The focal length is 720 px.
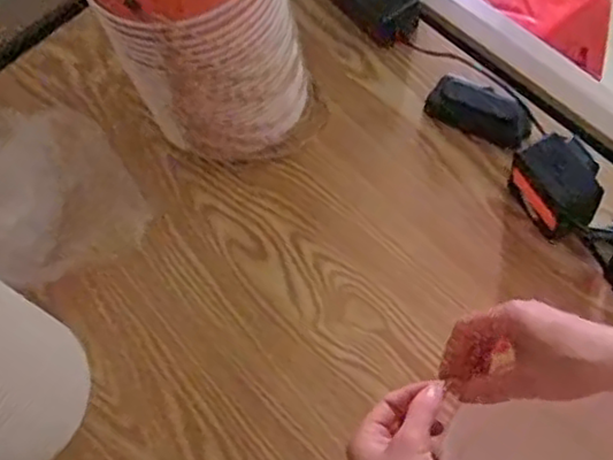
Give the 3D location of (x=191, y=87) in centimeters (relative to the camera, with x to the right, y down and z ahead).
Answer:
(-9.7, -12.1, 63.0)

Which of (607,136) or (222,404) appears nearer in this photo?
(222,404)

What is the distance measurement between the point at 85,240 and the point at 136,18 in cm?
23.3

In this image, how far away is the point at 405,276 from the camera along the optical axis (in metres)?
0.681

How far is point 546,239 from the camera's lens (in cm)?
67.4

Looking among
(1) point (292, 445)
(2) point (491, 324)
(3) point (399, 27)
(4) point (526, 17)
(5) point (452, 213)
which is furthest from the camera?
(4) point (526, 17)

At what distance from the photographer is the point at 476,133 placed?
726 millimetres

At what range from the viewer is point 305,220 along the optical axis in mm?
723

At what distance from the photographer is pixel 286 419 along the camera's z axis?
25.00 inches

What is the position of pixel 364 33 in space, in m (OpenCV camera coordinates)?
(0.064, -0.213, 0.792)

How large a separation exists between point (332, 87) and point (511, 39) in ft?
0.667

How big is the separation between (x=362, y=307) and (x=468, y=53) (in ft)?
1.001

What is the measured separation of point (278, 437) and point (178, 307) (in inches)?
6.27

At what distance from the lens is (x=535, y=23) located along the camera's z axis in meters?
1.012

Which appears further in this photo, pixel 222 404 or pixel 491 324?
pixel 222 404

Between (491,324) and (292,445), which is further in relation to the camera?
(292,445)

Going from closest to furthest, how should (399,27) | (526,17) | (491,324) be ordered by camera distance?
1. (491,324)
2. (399,27)
3. (526,17)

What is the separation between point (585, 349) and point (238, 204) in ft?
1.316

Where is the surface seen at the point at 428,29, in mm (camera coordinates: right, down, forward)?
(132, -216, 780)

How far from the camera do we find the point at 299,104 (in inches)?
29.12

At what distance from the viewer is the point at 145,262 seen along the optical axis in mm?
711

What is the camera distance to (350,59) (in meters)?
0.790

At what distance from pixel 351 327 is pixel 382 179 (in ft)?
0.534
